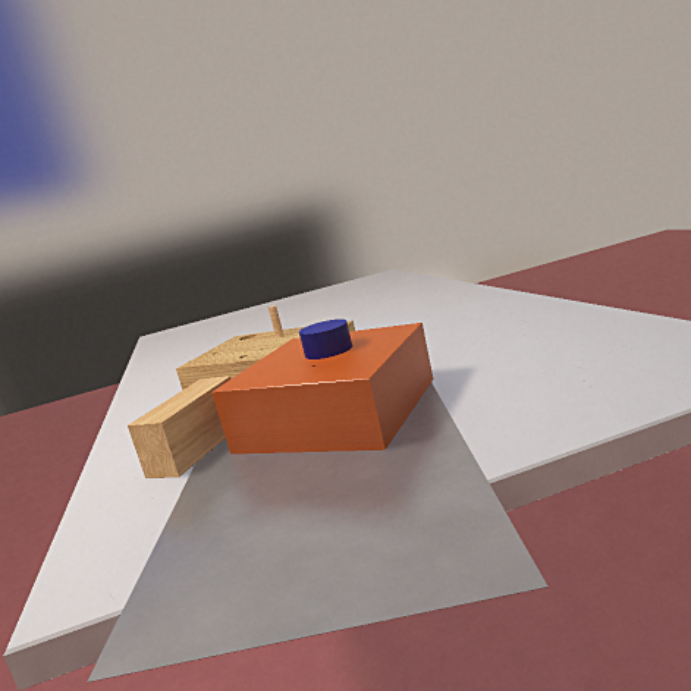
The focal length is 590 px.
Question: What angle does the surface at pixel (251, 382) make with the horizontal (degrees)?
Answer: 1

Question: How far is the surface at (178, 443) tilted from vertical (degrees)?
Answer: 0

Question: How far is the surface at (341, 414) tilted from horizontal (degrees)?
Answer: 90

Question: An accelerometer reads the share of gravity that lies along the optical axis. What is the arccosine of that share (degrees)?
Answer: 76

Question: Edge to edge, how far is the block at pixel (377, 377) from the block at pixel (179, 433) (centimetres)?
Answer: 3

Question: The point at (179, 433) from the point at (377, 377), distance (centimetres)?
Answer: 20

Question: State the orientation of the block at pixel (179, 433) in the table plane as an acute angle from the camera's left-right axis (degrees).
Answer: 69

